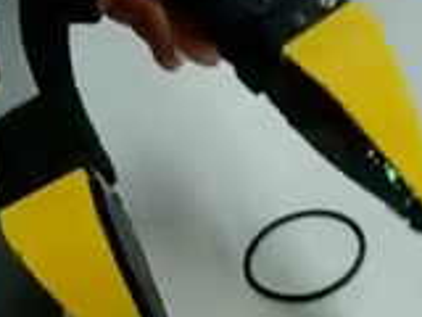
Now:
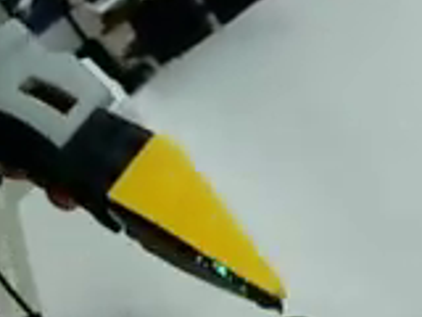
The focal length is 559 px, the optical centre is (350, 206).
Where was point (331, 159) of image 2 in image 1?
[418, 79]
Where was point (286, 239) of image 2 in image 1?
hidden
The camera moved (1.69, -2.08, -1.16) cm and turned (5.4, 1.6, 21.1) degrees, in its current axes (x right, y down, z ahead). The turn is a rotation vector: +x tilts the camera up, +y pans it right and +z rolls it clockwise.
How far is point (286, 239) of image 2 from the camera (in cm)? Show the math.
Same point in image 1: hidden, so can't triangulate
Depth by eye ≈ 26.3 cm
